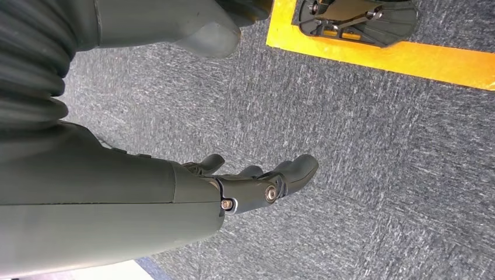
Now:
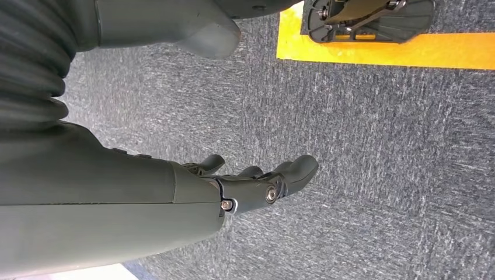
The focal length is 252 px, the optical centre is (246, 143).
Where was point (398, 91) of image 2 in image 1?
[374, 93]
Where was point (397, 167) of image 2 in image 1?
[364, 164]
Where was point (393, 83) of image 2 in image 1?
[370, 84]
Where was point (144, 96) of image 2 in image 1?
[133, 65]
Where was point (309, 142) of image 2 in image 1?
[287, 131]
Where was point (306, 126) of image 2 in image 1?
[287, 115]
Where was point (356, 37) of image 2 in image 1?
[342, 35]
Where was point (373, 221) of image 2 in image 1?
[336, 210]
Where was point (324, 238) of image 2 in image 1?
[291, 221]
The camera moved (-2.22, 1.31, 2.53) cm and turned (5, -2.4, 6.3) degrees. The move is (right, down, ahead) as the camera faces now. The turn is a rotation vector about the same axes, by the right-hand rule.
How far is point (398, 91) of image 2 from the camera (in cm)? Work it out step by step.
In image 1: (374, 93)
Lens distortion: small
Corrected for the turn = (374, 93) rotated by (-5, 2.4, -6.3) degrees = (380, 100)
Shift in x = 380 - 398 = -18 px
Pixels from centre = 380 - 246 = 134 px
Depth = (focal length * move right - pixels from centre * move ahead) / shift = (252 * (-2.22) - 134 * 2.53) / (-18) = (-559.44 - 339.02) / (-18) = -898.46 / (-18) = 49.9 cm
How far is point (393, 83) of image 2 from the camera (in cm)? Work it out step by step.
In image 1: (370, 84)
Lens distortion: small
Corrected for the turn = (370, 84) rotated by (-5, 2.4, -6.3) degrees = (375, 92)
Shift in x = 375 - 393 = -18 px
Pixels from centre = 375 - 246 = 129 px
Depth = (focal length * move right - pixels from centre * move ahead) / shift = (252 * (-2.22) - 129 * 2.53) / (-18) = (-559.44 - 326.37) / (-18) = -885.81 / (-18) = 49.2 cm
